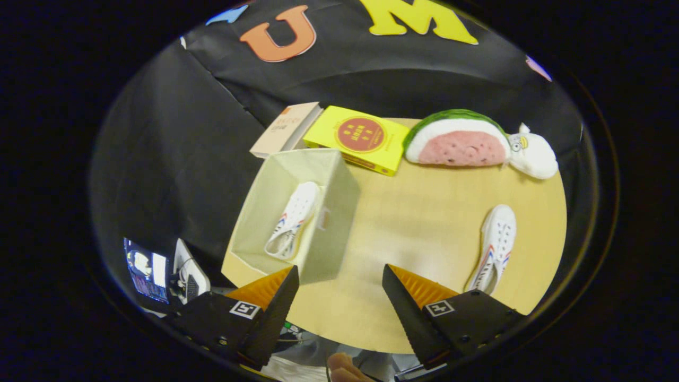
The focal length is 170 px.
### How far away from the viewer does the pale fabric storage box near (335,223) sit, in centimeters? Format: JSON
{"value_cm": 31.5}

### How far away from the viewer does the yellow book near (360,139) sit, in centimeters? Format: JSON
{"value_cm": 43.3}

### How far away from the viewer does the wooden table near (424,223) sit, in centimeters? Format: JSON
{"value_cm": 34.1}

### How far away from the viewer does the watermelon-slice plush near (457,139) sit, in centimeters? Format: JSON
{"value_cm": 30.4}

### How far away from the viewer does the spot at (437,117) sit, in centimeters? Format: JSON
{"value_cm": 31.1}

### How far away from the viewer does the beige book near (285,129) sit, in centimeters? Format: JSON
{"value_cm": 50.5}

